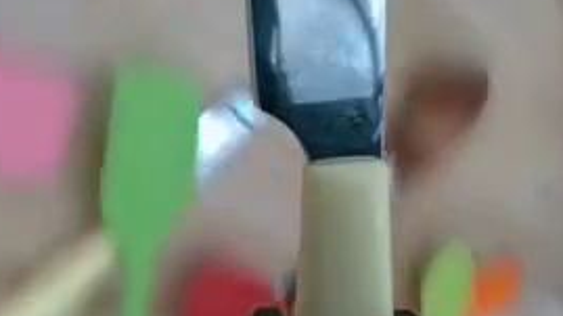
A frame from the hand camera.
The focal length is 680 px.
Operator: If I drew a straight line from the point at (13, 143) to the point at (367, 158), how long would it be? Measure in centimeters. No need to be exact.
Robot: around 16 centimeters
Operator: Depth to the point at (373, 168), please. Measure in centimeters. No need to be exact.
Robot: around 10 centimeters
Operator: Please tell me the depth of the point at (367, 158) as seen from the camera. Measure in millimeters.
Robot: around 98 millimeters
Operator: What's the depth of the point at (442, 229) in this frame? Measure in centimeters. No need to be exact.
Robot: around 39 centimeters
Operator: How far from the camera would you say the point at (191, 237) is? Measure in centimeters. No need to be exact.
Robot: around 28 centimeters
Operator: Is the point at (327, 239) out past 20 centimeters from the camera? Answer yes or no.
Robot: no
